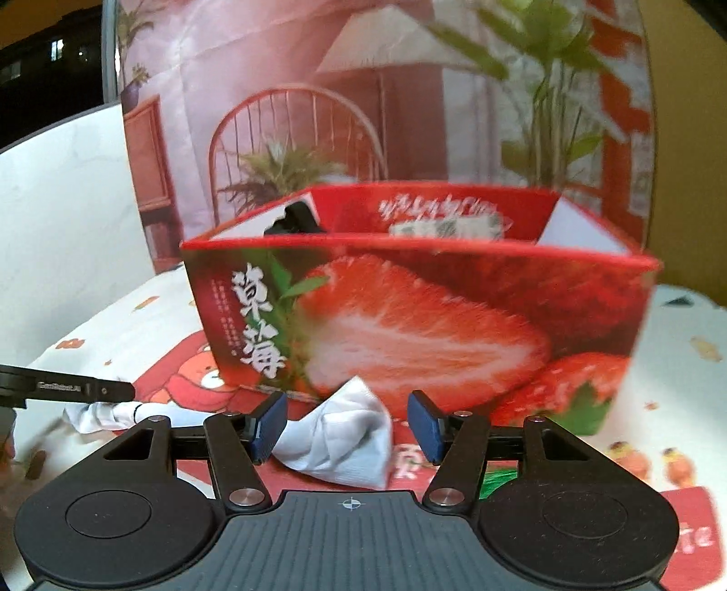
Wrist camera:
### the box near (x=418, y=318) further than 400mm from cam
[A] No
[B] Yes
A

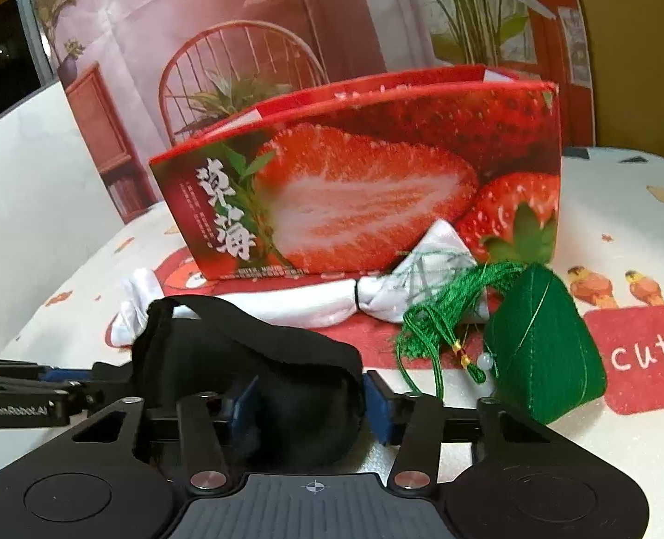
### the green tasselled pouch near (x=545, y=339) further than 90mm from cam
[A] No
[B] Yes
B

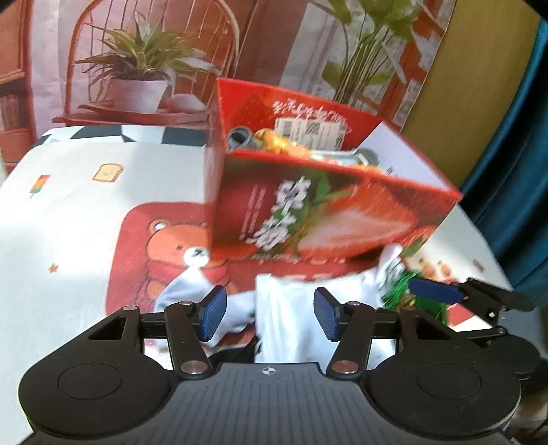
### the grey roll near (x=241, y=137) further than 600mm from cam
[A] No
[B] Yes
A

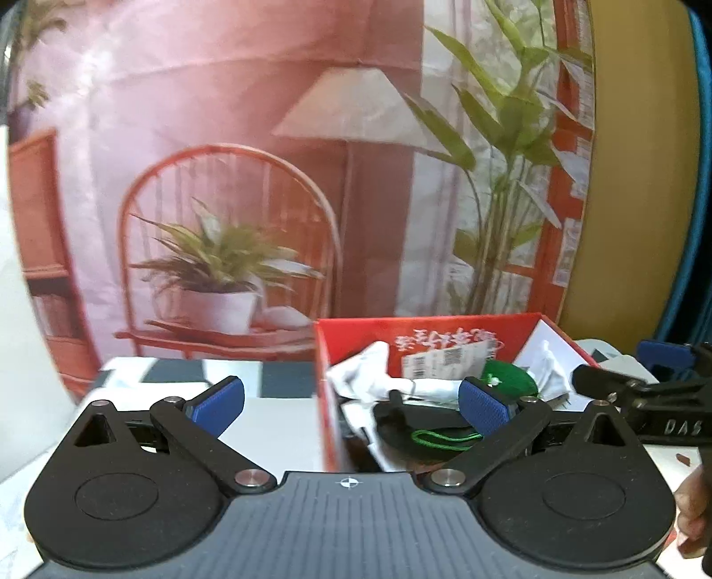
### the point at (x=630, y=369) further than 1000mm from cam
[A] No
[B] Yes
A

